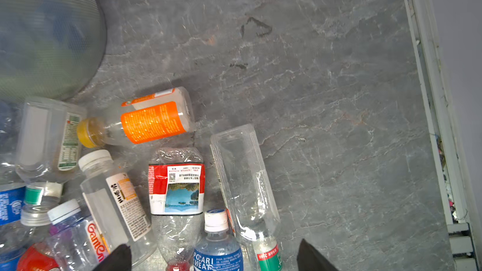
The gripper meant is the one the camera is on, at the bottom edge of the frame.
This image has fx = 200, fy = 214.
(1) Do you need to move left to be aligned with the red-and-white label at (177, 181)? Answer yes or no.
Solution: Yes.
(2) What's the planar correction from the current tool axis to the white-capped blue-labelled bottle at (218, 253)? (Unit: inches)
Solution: Right by 0.3 in / down by 5.0 in.
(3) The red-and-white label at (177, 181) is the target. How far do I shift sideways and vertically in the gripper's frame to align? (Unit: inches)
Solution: Left by 1.8 in / down by 2.9 in.
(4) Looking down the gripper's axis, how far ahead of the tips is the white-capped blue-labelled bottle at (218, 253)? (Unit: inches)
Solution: 3.6 in.
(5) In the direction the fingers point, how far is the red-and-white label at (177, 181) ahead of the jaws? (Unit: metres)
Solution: 0.152 m.
